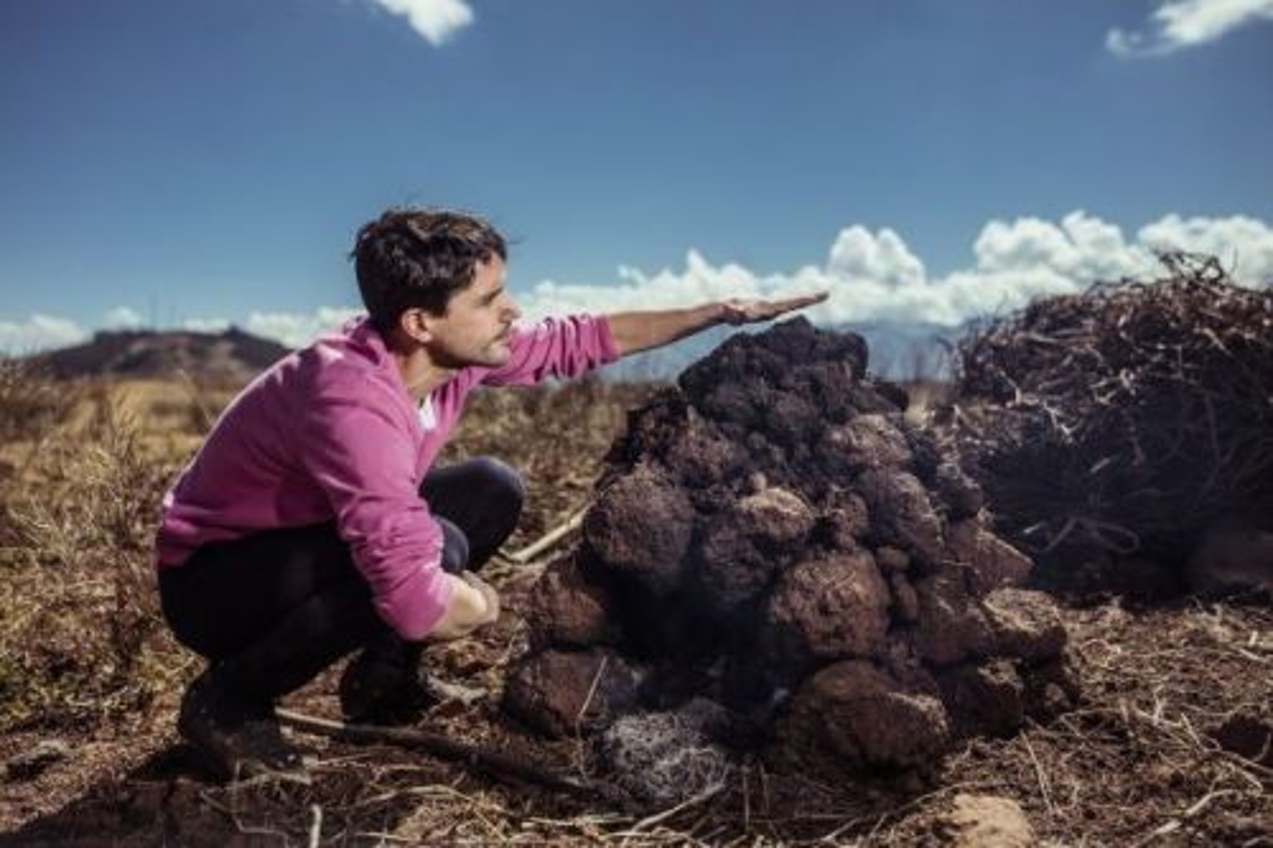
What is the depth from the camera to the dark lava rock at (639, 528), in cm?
311.9
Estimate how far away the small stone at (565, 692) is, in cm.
314.1
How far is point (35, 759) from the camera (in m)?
3.269
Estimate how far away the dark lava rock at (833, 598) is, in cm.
290.2
